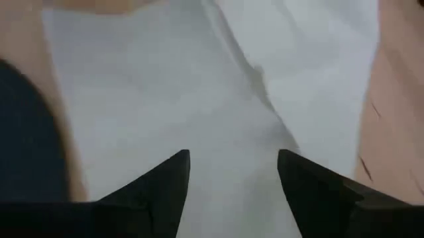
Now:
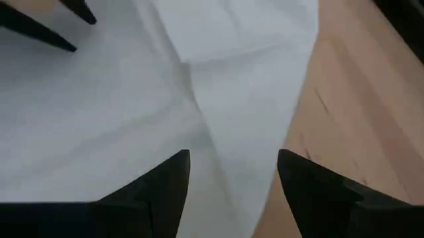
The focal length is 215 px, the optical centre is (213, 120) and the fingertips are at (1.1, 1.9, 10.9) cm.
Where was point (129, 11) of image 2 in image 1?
[196, 14]
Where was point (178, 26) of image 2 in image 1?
[245, 30]
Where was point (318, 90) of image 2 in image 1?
[372, 100]
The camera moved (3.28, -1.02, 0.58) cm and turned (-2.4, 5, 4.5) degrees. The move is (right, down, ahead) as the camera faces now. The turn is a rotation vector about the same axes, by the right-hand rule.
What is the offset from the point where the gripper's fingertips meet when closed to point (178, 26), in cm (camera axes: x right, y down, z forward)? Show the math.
In image 1: (245, 30)
Lens distortion: small
With the camera's turn undone = (245, 30) rotated by (2.4, -5, -4.5) degrees = (219, 18)
Shift in x = 219 - 178 = 41 px
Pixels from centre = 219 - 213 = 6 px
Depth = (focal length * move right - pixels from centre * move ahead) / shift = (215 * 3.28 - 6 * 0.58) / 41 = (705.2 - 3.48) / 41 = 701.72 / 41 = 17.1 cm
Right of the camera = (x - centre x) * depth / focal length = (178 - 213) * 17.1 / 215 = -2.8 cm
Down from the camera = (y - centre y) * depth / focal length = (26 - 120) * 17.1 / 215 = -7.5 cm
From the fingertips = (right, down, depth) - fingertips = (-2.8, -7.5, 17.1) - (1.1, 1.9, 10.9) = (-3.9, -9.4, 6.2) cm
Would closing now pinch that exact spot? no
